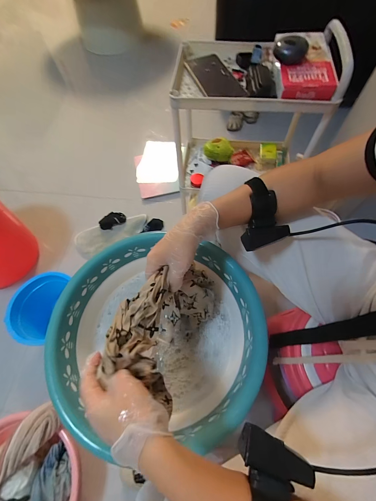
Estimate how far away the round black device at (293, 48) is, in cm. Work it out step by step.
Opposite edges: (272, 50), (308, 50)
Actual size ≈ 6.6 cm
Size in the image = 308 − 272 = 36 px
Focal length ≈ 230 px
Distance from the camera = focal length × actual size ÷ size in the image = 230 × 6.6 ÷ 36 = 42.2 cm
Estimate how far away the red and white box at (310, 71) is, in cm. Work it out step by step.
Opposite edges: (306, 32), (306, 100)
Actual size ≈ 13.0 cm
Size in the image = 100 − 32 = 68 px
Distance from the camera = focal length × actual size ÷ size in the image = 230 × 13.0 ÷ 68 = 44.0 cm
